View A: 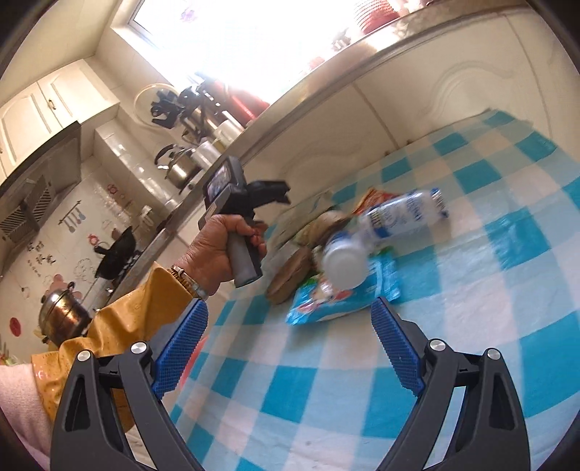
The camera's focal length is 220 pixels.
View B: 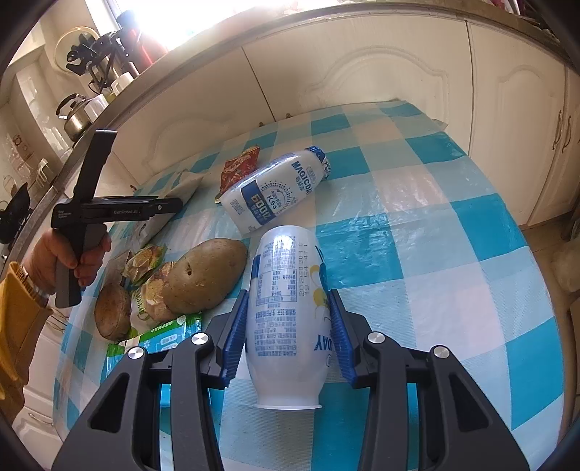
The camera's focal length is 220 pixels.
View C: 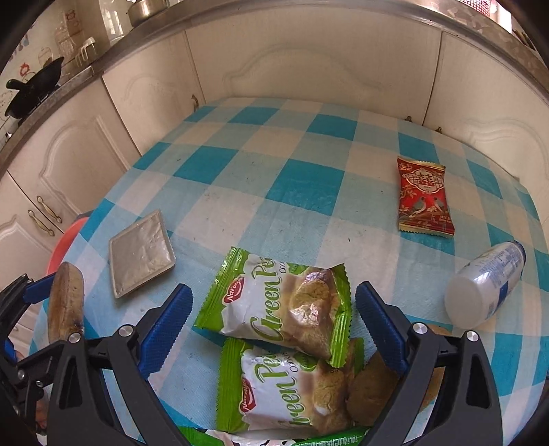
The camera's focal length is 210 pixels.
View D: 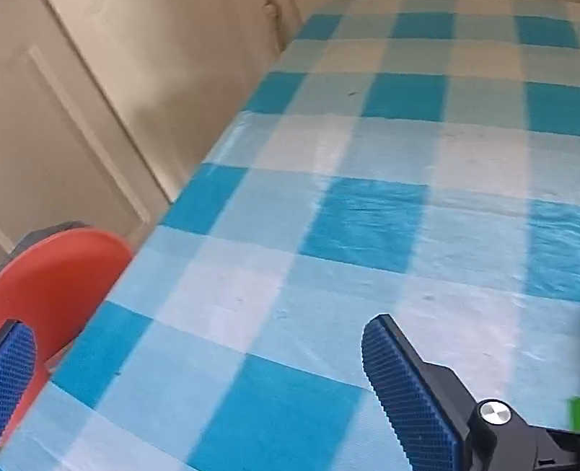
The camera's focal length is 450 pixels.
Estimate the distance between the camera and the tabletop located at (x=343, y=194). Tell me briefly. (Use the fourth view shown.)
It's about 24.2 cm away.
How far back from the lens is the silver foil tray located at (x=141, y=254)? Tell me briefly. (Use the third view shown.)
Around 13.8 cm.
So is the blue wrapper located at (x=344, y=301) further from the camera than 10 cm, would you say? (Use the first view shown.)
yep
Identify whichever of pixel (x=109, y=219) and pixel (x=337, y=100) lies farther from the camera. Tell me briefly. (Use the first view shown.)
Looks like pixel (x=109, y=219).
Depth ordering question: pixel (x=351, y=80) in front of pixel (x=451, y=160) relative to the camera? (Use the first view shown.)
nope
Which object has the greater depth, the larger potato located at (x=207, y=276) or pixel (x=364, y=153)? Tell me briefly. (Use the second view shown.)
Pixel (x=364, y=153), by depth.
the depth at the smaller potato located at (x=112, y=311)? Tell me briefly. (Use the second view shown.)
Close to 16.2 cm.
